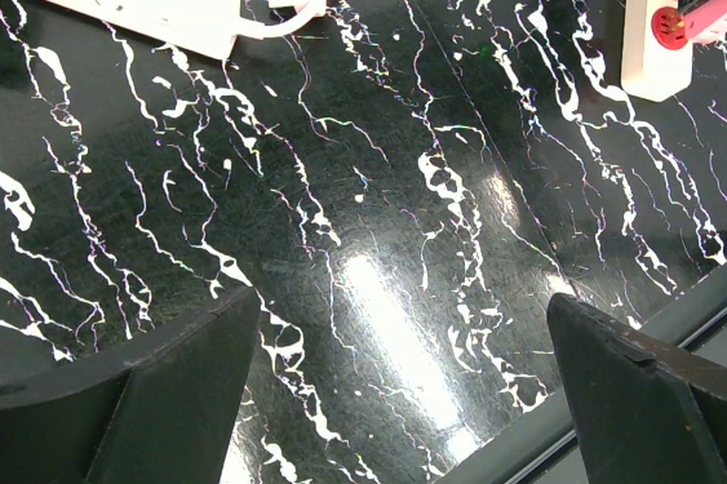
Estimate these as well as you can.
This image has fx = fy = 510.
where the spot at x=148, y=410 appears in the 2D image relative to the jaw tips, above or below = below
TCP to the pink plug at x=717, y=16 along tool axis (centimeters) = 26.8
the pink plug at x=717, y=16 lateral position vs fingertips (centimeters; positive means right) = 21.7
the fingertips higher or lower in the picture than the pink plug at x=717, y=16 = lower
